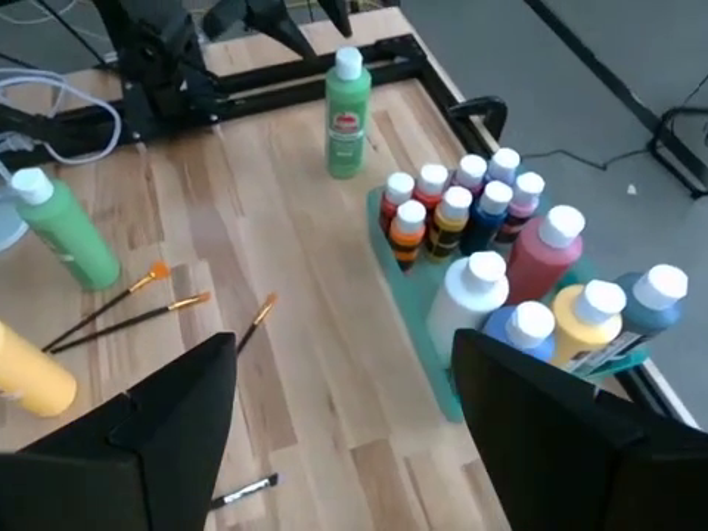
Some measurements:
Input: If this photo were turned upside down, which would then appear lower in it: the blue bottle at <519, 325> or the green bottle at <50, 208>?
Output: The green bottle.
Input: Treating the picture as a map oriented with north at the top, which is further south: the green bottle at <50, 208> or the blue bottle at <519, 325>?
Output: The blue bottle.
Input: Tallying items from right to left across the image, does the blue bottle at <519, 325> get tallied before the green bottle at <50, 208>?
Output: Yes.
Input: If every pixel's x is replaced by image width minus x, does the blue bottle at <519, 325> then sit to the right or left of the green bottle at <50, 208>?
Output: Left.
